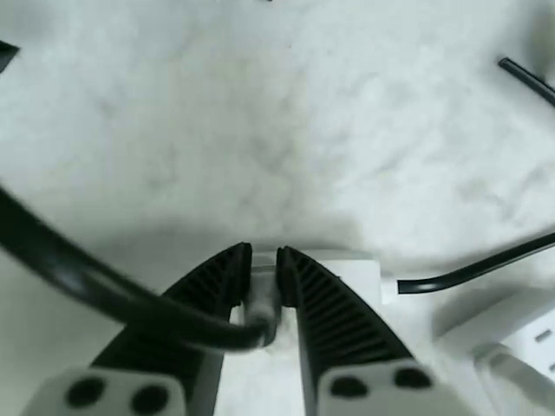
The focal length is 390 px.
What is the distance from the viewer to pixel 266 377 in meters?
0.146

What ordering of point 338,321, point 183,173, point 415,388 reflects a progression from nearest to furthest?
point 415,388 → point 338,321 → point 183,173

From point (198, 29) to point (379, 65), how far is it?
71mm

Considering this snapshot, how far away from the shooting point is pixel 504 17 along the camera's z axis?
0.161m

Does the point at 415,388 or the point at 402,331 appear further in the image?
the point at 402,331

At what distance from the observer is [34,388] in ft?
0.447

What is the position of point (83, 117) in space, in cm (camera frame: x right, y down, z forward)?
(-7.2, -3.3, 14.1)

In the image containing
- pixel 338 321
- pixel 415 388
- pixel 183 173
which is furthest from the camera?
pixel 183 173

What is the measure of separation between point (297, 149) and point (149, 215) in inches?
2.37

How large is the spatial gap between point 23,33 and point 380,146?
13.7 centimetres

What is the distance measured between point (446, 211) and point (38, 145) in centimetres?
15.4

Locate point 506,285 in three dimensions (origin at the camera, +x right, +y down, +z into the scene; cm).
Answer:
(8.9, 3.1, 15.8)

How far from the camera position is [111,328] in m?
0.140

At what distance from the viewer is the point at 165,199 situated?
143 mm

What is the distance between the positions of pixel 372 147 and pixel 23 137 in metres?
0.127

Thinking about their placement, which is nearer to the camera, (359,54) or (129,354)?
(129,354)

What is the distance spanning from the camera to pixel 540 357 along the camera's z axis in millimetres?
140

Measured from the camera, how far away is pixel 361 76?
153 millimetres

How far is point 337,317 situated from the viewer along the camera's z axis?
9.9 centimetres

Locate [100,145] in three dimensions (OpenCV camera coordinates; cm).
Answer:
(-6.7, -2.3, 14.1)

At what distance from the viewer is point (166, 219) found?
0.470 feet

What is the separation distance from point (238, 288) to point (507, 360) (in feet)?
0.297

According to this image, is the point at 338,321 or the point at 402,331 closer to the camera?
the point at 338,321
